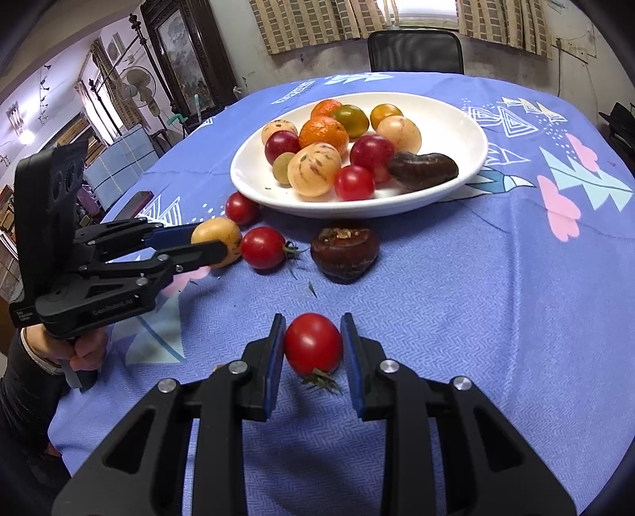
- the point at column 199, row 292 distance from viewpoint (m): 0.177
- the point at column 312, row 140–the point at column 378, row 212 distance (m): 0.105
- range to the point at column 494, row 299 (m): 0.109
